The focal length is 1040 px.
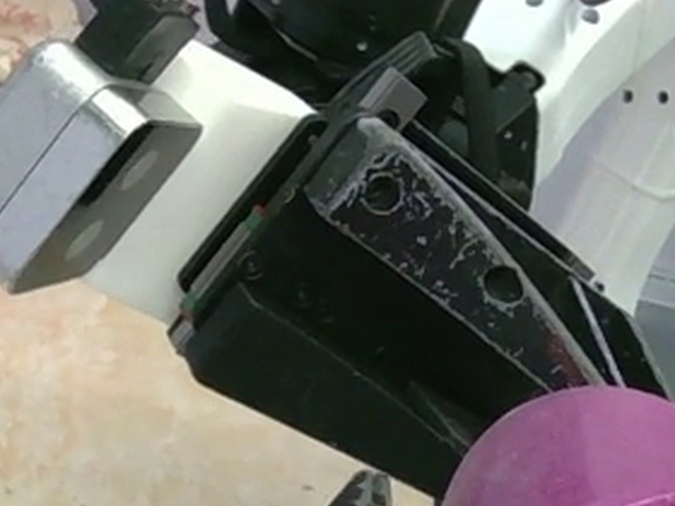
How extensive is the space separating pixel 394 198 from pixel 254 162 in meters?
0.034

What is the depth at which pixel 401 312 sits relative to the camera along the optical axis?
0.736 ft

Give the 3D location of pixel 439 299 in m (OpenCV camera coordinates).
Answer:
(0.022, 0.010, 0.220)

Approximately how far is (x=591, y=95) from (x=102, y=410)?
42.4cm

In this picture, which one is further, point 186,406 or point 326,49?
point 186,406

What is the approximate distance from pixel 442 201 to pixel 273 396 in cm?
5.6

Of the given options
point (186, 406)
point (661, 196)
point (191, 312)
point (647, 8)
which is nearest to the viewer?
point (191, 312)

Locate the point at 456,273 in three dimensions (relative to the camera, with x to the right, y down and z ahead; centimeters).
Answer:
(2.5, 0.4, 21.9)

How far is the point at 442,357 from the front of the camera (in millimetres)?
228

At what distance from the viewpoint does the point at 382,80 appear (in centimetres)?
22.7

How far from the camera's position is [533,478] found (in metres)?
0.133

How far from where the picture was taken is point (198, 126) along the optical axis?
0.216 metres

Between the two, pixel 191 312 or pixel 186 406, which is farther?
pixel 186 406

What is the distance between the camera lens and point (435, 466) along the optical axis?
229mm

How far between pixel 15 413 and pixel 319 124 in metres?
0.518

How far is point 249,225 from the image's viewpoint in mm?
228

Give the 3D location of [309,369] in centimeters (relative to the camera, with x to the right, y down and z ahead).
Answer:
(-0.5, 2.5, 22.4)

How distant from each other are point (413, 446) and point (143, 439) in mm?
491

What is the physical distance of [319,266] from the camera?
0.225 meters

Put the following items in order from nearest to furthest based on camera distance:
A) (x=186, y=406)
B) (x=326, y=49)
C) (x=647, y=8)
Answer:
(x=326, y=49), (x=647, y=8), (x=186, y=406)

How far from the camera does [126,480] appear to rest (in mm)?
661

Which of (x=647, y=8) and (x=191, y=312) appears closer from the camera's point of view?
(x=191, y=312)

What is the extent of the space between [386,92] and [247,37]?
104 millimetres
